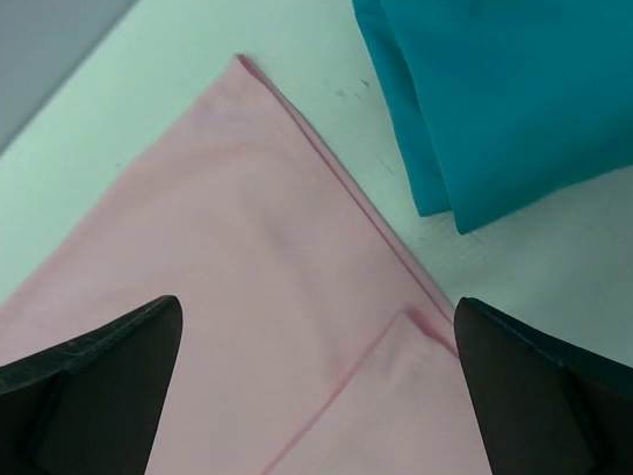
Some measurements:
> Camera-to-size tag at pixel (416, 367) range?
size tag not found
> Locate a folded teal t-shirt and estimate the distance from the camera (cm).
(530, 72), 20 cm
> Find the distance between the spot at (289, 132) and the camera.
roughly 29 cm
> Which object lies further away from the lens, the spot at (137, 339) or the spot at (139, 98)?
the spot at (139, 98)
